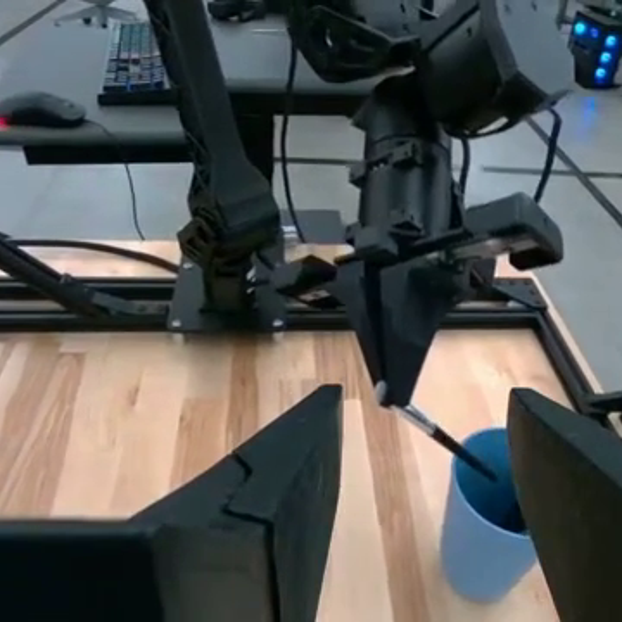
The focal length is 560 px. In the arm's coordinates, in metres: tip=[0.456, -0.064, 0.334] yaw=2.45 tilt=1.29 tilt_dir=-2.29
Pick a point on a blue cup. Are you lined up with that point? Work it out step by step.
Blue cup: at (486, 552)
Spot straight below the gripper: below the image
Error right in the image ≈ 0.091 m
Error up in the image ≈ 0.126 m
Image right, in the arm's axes = (cos(yaw), sin(yaw)) = (cos(2.45), sin(2.45)) = (-0.770, 0.638)
Image up, in the arm's axes = (-sin(yaw), cos(yaw)) = (-0.638, -0.770)
Move = error right · image right + error up · image up = 0.091 · (-0.770, 0.638) + 0.126 · (-0.638, -0.770) = (-0.150, -0.039) m
Target = tip + move = (0.456, -0.064) + (-0.150, -0.039) = (0.306, -0.103) m
Length of the move = √((-0.150)² + (-0.039)²) = 0.155 m
Lined up (within 0.02 m)? 0.155 ≥ 0.02, so no
